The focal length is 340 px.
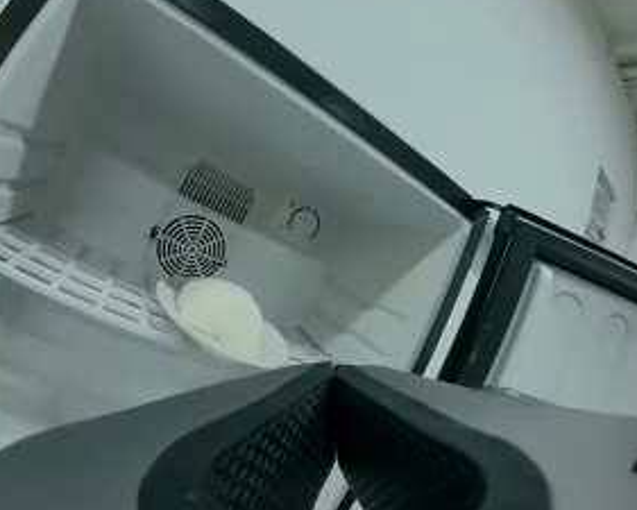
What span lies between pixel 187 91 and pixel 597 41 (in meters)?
2.164

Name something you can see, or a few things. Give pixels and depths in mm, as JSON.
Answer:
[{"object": "plate", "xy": [273, 345], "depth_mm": 307}]

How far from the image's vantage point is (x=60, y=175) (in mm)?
304

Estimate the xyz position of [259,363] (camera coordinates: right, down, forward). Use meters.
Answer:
(-0.046, 0.085, 0.267)

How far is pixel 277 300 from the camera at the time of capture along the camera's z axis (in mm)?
453

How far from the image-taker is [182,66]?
0.218 meters

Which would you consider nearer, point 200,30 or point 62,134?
point 200,30

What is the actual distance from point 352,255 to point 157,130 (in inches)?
10.70

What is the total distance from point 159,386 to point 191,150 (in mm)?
294

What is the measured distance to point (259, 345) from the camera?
29.1 centimetres

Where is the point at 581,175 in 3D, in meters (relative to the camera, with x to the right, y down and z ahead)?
(1.252, -0.334, 1.340)

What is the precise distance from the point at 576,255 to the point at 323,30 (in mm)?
669

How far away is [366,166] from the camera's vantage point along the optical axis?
10.38 inches

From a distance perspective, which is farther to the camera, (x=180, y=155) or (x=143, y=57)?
(x=180, y=155)

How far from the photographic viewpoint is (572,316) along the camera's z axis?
0.259 meters

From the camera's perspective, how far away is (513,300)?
262 mm

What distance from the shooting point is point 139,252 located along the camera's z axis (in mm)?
364

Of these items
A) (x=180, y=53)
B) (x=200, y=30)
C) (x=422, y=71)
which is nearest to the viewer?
(x=200, y=30)
